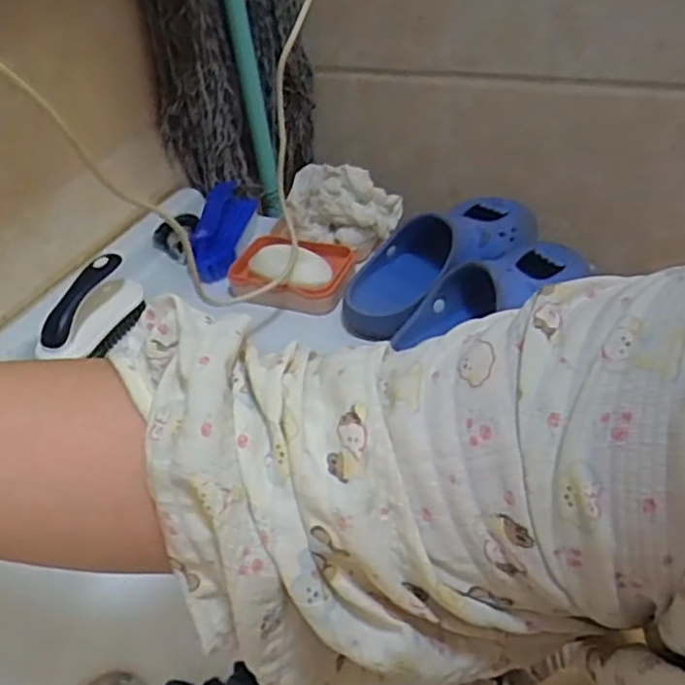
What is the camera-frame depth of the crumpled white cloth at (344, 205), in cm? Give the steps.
Edges: (288, 204), (403, 204)
Physical size across the view ≈ 11.9 cm
Size in pixels = 403 - 288 = 115 px
Focal length ≈ 680 px
Depth = focal length × physical size / size in pixels = 680 × 11.9 / 115 = 70.4 cm
